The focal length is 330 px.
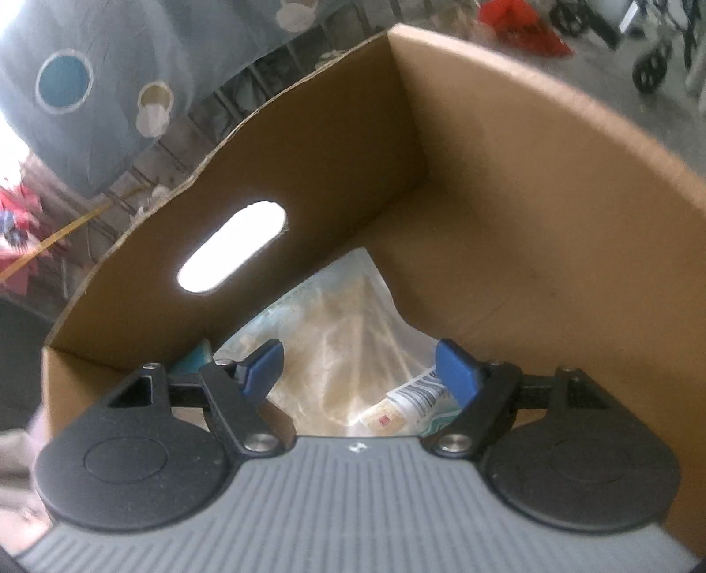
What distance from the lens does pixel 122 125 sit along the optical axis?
71.9 centimetres

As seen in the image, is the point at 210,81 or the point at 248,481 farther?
the point at 210,81

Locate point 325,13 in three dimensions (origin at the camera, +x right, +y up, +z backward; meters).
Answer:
(-0.114, 0.873, -0.756)

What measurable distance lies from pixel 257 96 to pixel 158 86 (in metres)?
0.34

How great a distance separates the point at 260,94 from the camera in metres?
0.93

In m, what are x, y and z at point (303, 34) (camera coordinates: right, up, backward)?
(-0.189, 0.831, -0.814)

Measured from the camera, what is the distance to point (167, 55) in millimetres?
641

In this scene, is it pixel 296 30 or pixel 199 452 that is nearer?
pixel 199 452

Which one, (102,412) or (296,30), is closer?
(102,412)

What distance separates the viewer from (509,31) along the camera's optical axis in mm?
729

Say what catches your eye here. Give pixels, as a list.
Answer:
- clear packet (349, 326)
- box (508, 199)

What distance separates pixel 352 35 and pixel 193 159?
2.318ft

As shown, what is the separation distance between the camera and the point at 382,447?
5.7 centimetres

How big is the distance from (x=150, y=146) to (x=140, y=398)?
1.09 metres

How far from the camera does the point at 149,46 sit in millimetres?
588

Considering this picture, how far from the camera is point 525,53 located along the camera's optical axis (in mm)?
771

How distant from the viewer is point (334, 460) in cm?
5.4

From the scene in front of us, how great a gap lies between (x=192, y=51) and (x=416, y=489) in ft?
3.57
